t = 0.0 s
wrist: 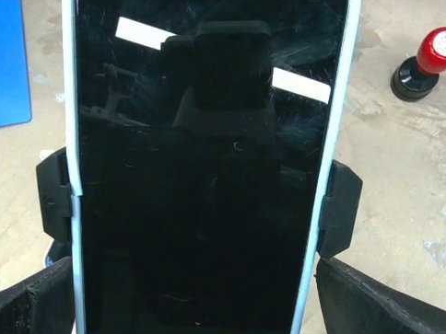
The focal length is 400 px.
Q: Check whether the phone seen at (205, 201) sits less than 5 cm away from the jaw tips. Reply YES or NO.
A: YES
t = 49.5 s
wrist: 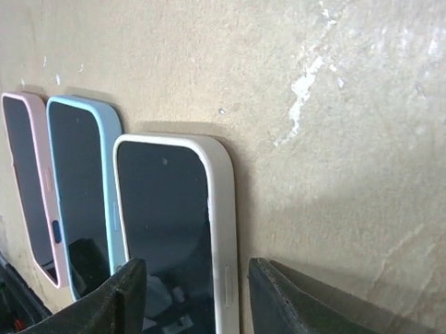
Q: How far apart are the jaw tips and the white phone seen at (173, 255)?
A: 2.9 cm
